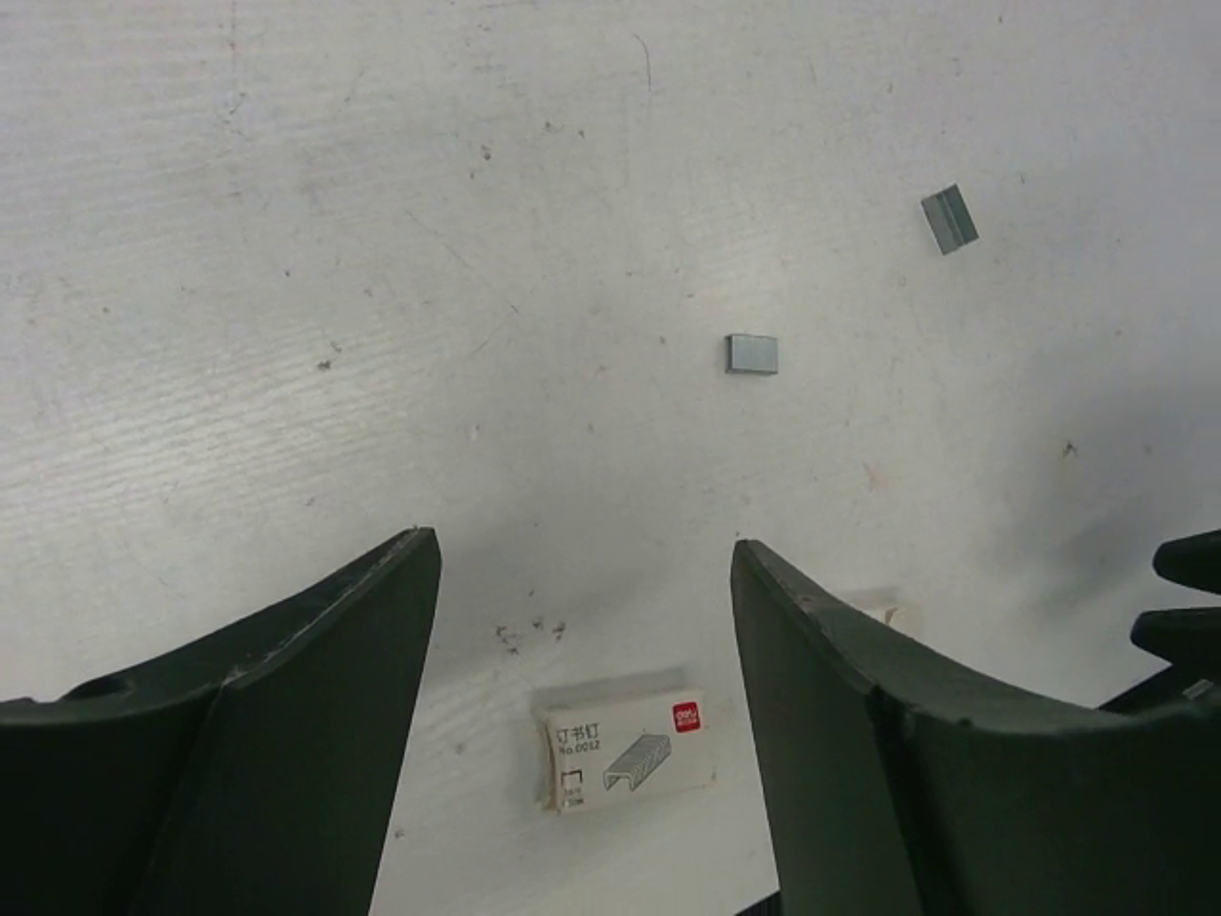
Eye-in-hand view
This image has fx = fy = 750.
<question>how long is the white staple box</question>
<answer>0.051 m</answer>
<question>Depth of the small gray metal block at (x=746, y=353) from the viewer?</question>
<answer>0.260 m</answer>
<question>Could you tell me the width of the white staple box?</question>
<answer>0.029 m</answer>
